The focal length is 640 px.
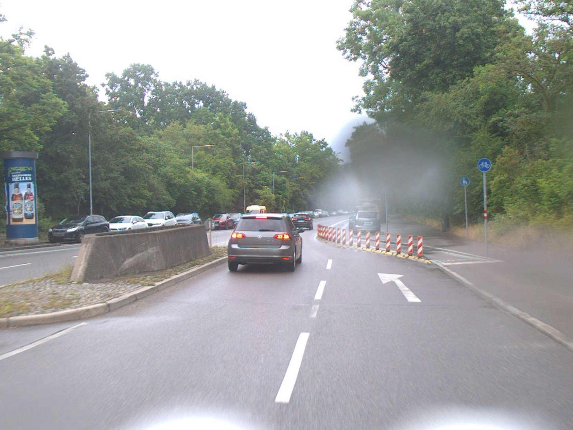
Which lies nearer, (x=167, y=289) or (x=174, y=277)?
(x=167, y=289)

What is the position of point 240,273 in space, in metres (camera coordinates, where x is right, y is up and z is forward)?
(-1.18, -1.43, 16.73)

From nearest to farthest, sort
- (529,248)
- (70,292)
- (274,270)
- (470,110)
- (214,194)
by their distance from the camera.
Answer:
(70,292) → (274,270) → (529,248) → (470,110) → (214,194)

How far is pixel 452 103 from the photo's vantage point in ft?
117

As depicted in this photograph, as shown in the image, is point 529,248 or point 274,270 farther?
point 529,248

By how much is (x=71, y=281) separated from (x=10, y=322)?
3.54 metres

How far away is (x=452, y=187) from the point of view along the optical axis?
31.7 m

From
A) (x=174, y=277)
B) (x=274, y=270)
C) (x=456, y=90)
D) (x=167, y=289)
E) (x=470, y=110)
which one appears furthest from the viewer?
(x=456, y=90)

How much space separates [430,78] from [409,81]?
3077 mm

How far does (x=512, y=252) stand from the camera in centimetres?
2094

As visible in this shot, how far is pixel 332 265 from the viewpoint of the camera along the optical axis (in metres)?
18.8

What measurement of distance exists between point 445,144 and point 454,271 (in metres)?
19.7

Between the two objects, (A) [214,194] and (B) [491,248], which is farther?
(A) [214,194]

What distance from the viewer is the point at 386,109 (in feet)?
182

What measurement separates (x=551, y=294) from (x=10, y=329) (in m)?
8.82

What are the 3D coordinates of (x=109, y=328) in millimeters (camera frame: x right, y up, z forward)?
(-2383, -1469, 8862)

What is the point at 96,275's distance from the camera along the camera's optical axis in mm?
12876

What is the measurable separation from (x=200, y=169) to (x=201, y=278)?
50.5 metres

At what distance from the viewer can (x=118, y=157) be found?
51.3 meters

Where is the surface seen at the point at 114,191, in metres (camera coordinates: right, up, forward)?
(-13.04, 1.67, 49.73)

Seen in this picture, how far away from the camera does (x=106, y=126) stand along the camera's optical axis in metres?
52.4

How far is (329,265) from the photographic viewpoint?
60.4 ft

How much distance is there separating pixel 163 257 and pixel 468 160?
19.9 metres
